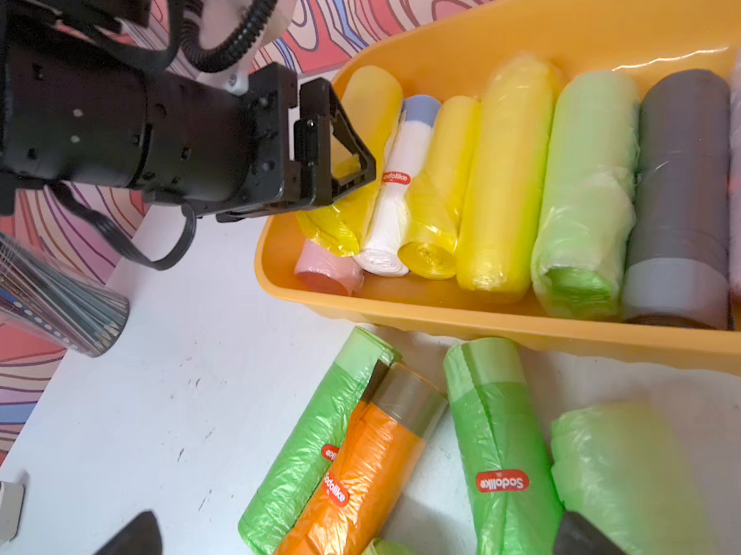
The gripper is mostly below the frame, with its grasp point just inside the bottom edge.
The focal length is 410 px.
The shallow orange-yellow plastic storage box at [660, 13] relative to the end effector axis, up/down, as seen from the wrist camera?
A. 13 cm down B. 13 cm up
B.
camera view, up or down, to get the fingers pointed at the pale green roll at [587, 215]
A. down B. up
B.
if the hand moves 49 cm straight ahead, does it still fall short of the shallow orange-yellow plastic storage box
A. Yes B. No
B.
Is the red label at [501, 481] positioned to the left or right of the gripper in this frame?
A. left B. right
B.
Where is the pale green roll at [587, 215] left-right relative to the gripper fingers, and how far?
A. 12 cm right B. 12 cm left
A.
